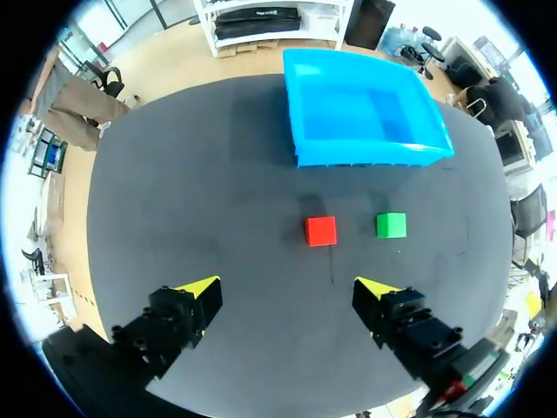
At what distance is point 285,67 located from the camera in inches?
6.73

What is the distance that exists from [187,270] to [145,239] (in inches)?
3.37

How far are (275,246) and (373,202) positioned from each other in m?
0.140

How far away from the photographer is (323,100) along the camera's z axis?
236 mm

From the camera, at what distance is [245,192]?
22.4cm

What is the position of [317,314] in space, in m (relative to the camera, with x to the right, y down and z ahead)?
(0.039, 0.130, 0.206)

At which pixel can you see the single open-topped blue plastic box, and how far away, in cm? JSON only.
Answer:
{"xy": [365, 156], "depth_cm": 19.6}

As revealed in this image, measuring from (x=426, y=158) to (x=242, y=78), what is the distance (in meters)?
0.321

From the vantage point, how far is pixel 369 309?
2.76 inches

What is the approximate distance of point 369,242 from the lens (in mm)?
218

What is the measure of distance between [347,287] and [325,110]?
0.248m

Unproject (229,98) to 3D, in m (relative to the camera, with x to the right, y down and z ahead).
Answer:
(-0.093, -0.184, 0.244)

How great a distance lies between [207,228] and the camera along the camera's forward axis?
0.218 m

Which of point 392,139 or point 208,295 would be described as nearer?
point 208,295

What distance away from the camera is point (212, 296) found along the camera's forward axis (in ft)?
0.297

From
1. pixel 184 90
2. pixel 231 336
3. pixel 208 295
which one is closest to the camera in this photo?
pixel 208 295

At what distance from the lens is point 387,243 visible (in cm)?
21.8

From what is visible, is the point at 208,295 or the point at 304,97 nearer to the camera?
the point at 208,295
